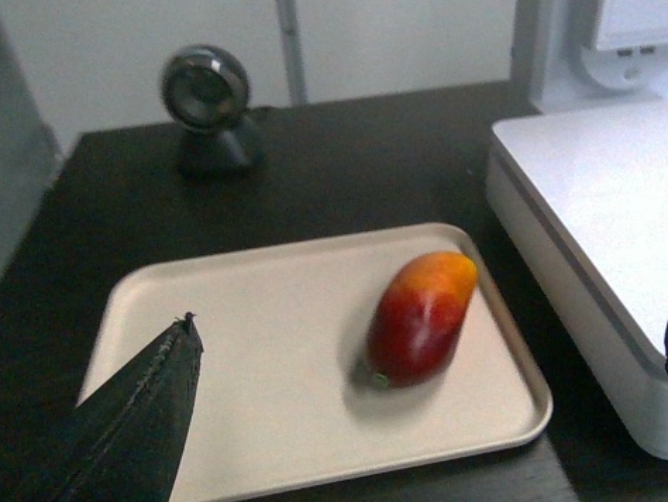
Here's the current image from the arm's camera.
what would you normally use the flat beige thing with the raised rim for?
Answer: it's a tray, so it's normally used for holding or carrying things.
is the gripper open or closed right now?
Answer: it looks open, with dark finger parts at the left and right edges and nothing held between them.
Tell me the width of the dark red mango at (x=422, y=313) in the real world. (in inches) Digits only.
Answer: 2.2
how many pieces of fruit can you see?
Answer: there's just one.
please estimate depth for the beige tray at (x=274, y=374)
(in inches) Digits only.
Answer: 15.5
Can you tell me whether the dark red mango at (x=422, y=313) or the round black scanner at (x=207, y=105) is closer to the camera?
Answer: dark red mango
